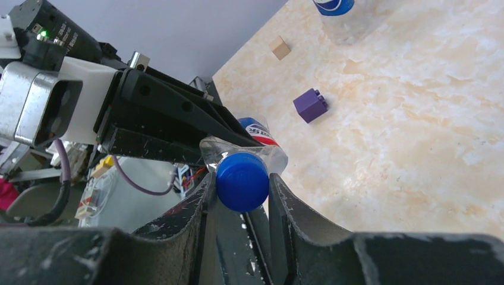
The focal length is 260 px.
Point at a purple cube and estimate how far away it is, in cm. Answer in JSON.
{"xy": [310, 104], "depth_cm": 39.5}
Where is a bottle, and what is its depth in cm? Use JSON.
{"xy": [243, 165], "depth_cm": 13.5}
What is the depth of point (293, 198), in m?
0.105
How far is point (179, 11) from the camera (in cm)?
62.8
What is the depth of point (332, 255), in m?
0.041
